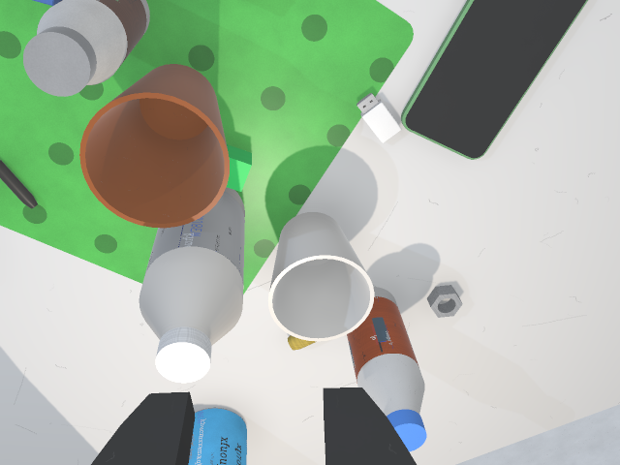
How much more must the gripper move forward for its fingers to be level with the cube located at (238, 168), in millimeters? 303 mm.
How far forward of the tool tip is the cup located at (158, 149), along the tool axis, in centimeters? 30.1 cm.
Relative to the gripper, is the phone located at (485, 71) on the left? Nope.
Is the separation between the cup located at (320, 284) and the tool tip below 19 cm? Nope.
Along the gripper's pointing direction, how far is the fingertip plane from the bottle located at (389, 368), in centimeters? 21.1 cm.
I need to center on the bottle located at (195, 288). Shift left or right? Left.
